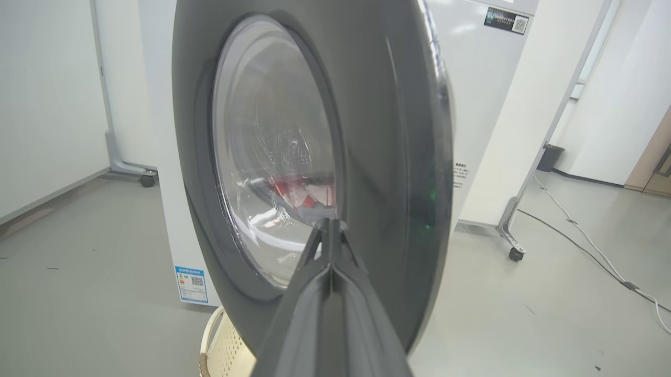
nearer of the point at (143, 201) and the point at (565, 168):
point at (143, 201)
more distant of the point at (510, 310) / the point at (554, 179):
point at (554, 179)
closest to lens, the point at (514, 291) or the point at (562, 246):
point at (514, 291)
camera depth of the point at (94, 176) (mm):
1038
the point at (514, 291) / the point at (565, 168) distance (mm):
2852
